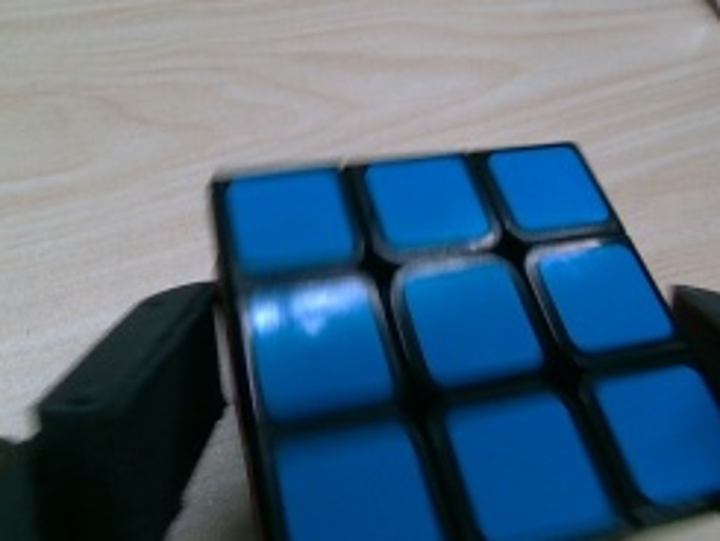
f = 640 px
Guess how far the cube near (468, 368) is from the lens.
(A) 8.3 centimetres
(B) 5.1 centimetres
(C) 13.3 centimetres
(D) 21.5 centimetres
Answer: A
Looking at this photo, what's the depth of the point at (74, 351)?
(A) 6.3 centimetres
(B) 3.1 centimetres
(C) 12.9 centimetres
(D) 26.3 centimetres
Answer: C
Tell me how far into the scene the point at (13, 142) sits, measured from the camera.
(A) 34.3 centimetres
(B) 15.8 centimetres
(C) 7.3 centimetres
Answer: B
am i right that the point at (357, 283) is further from camera than the point at (624, 180)
(A) Yes
(B) No
Answer: B
Camera-wise, the point at (653, 310) or the point at (633, 30), which is closer?
(A) the point at (633, 30)
(B) the point at (653, 310)
Answer: B
distance camera the point at (639, 69)
(A) 13.8 centimetres
(B) 20.6 centimetres
Answer: B
Calculate the distance from the point at (639, 69) to the cube near (468, 368).
(A) 33.3 centimetres
(B) 67.2 centimetres
(C) 16.5 centimetres
(D) 135.7 centimetres
Answer: C
